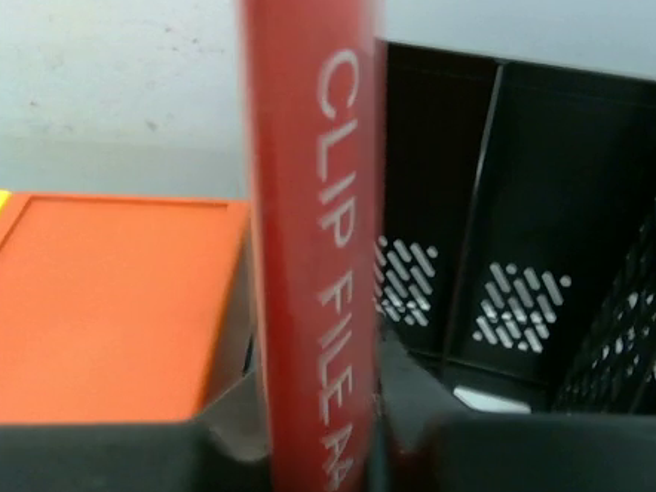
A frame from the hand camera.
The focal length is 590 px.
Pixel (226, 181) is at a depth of 491 mm.
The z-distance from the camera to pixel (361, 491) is 80 mm.
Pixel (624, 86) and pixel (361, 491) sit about 223 mm from each other.
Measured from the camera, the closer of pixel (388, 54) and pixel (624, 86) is pixel (624, 86).
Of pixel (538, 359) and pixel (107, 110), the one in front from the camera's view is pixel (538, 359).
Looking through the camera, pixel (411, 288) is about 394 mm away.
